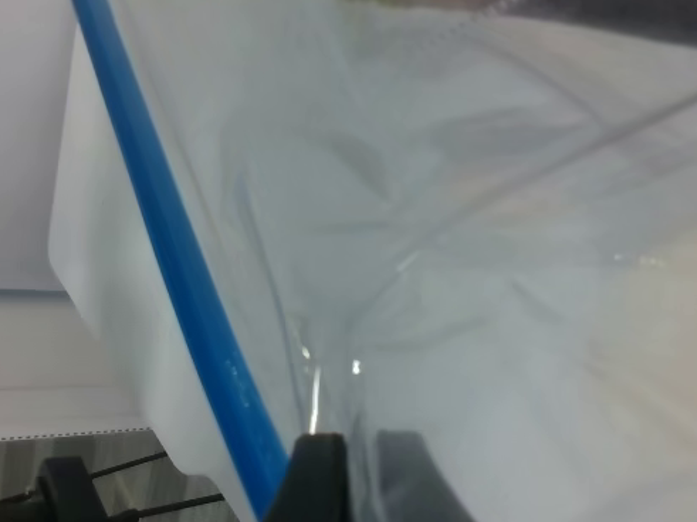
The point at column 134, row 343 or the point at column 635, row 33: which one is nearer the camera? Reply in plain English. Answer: Of the point at column 134, row 343 and the point at column 635, row 33, the camera is closer to the point at column 635, row 33.
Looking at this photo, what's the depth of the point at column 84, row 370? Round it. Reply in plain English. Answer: From where the picture was taken, the point at column 84, row 370 is about 156 centimetres away.
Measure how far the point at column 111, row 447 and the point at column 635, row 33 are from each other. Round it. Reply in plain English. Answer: The actual distance between the point at column 111, row 447 and the point at column 635, row 33 is close to 227 centimetres.
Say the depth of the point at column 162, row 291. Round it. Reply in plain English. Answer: From the lens, the point at column 162, row 291 is about 61 centimetres away.
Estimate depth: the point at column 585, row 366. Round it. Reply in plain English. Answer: From where the picture was taken, the point at column 585, row 366 is about 30 centimetres away.
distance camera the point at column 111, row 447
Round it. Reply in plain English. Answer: Relative to the camera, the point at column 111, row 447 sits at a depth of 235 centimetres.
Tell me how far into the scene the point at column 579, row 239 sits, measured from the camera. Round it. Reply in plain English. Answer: The depth of the point at column 579, row 239 is 31 centimetres.
